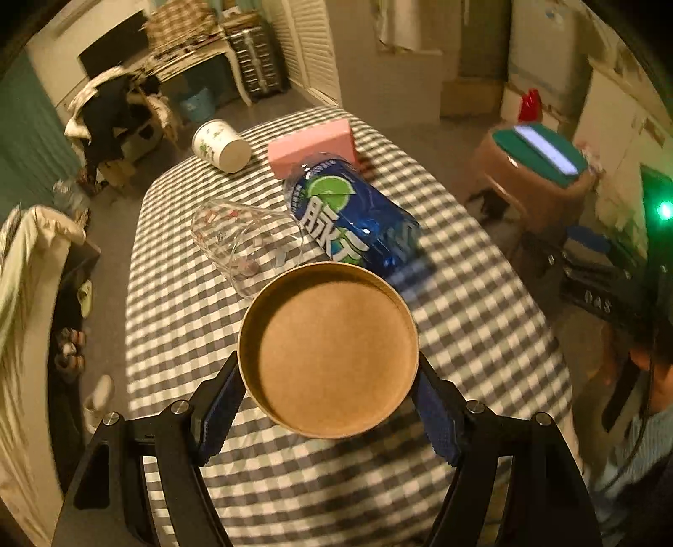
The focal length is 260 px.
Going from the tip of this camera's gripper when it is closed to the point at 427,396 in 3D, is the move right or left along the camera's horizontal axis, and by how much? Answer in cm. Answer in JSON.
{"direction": "right", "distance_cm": 3.7}

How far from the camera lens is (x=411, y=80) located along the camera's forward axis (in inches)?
36.83

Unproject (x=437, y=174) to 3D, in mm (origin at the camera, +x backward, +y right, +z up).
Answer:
(-956, 469, 483)

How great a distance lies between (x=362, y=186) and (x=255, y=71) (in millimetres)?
2161

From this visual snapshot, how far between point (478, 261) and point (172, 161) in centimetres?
198.5

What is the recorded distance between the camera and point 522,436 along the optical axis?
5.4 centimetres

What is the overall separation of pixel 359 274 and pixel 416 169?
21.6 centimetres

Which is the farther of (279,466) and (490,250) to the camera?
(490,250)

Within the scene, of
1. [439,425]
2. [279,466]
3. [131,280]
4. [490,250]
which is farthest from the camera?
[131,280]

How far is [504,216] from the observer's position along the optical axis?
0.77m

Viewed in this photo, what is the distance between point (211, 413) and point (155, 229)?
0.33 metres

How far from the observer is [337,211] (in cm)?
16.9

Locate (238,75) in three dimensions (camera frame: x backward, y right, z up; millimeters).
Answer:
(-1429, -689, 1655)

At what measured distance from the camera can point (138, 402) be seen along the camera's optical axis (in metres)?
0.18

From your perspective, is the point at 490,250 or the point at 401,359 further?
the point at 490,250

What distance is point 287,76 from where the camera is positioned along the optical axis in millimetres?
1673

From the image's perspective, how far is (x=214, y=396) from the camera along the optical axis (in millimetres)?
77

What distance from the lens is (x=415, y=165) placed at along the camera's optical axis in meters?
0.27

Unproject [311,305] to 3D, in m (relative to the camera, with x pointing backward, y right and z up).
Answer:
(-0.112, -0.007, -0.008)

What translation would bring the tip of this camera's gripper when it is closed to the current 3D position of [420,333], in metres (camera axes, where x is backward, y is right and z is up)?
(-0.049, 0.069, 0.001)

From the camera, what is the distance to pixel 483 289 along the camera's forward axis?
0.18 m

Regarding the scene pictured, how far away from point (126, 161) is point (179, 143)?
1.664 feet

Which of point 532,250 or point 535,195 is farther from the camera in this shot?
point 535,195

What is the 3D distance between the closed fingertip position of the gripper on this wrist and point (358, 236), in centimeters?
7.5

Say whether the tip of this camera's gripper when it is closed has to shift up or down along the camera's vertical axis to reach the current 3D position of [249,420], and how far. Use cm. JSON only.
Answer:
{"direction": "down", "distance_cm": 6.4}

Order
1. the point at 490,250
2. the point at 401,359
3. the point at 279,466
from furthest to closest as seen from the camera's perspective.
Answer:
1. the point at 490,250
2. the point at 279,466
3. the point at 401,359

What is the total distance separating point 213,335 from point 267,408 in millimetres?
136
